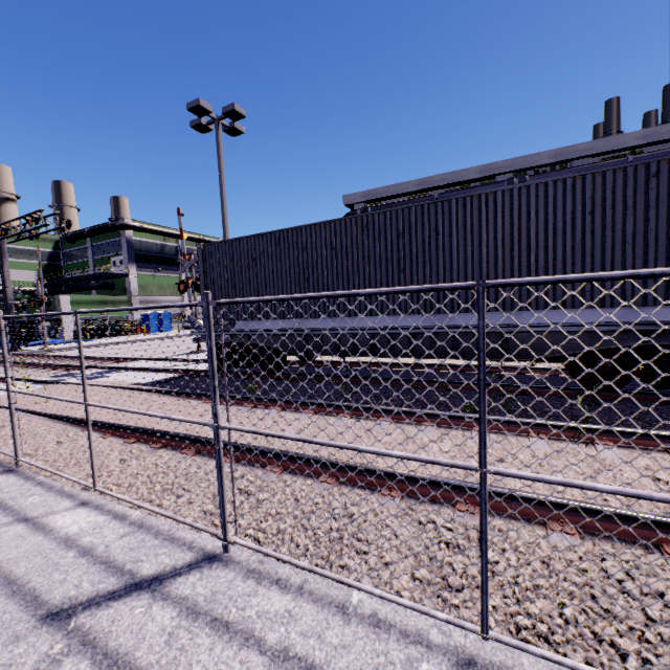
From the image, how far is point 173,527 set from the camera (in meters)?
3.36

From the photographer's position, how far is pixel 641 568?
2350 mm

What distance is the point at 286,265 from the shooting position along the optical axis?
8.88 m

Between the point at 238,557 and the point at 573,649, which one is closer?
the point at 573,649

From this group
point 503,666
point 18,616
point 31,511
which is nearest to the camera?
point 503,666

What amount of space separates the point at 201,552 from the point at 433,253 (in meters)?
6.46

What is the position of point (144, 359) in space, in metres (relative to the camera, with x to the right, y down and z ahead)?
(-8.75, 1.13, 15.42)

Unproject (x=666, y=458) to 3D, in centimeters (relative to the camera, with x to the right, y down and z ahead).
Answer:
(387, 144, 391)

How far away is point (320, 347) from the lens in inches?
335

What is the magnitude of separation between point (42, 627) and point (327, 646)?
199 centimetres

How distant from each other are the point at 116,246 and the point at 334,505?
52617mm

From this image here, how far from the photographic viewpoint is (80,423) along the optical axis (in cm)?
608

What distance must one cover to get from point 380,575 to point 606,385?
6.04m

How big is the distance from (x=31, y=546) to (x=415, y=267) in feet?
23.4

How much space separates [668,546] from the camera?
2.46 meters

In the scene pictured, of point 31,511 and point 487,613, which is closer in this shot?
point 487,613

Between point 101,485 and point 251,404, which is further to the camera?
point 251,404

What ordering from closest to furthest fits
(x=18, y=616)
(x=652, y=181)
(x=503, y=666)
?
(x=503, y=666) → (x=18, y=616) → (x=652, y=181)

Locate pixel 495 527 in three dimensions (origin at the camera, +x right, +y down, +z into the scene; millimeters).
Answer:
(1364, 1631, 2844)

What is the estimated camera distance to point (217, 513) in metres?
3.40

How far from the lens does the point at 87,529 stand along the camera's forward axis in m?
3.39

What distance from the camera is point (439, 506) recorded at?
3182mm

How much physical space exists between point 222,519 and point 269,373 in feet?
22.6
